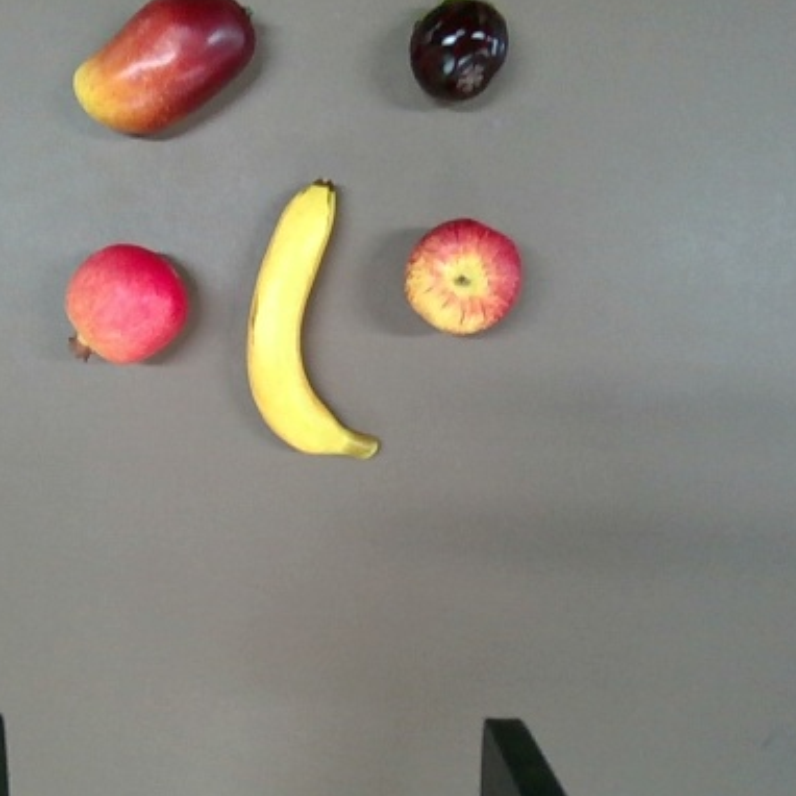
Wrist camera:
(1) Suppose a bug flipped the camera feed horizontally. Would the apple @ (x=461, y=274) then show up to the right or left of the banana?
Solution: Left
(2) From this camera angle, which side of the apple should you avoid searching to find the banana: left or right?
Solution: Right
